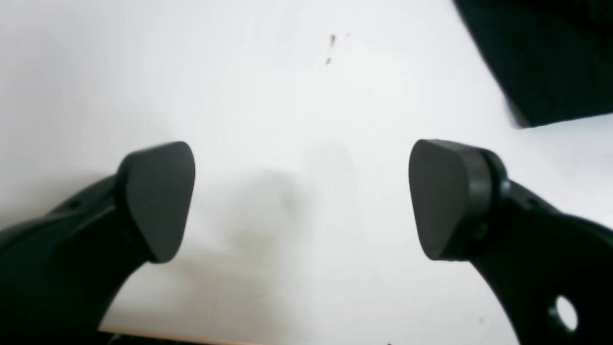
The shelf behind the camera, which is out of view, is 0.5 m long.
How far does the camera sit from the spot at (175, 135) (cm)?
About 18.1 cm

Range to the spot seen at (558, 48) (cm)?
About 17.1 cm

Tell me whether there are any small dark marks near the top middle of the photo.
Yes, there are a few small dark marks there.

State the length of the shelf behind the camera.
The shelf behind the camera is 0.5 m long.

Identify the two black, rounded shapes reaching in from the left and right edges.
They are the fingers of the gripper.

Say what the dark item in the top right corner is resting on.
The dark item is resting on a white surface.

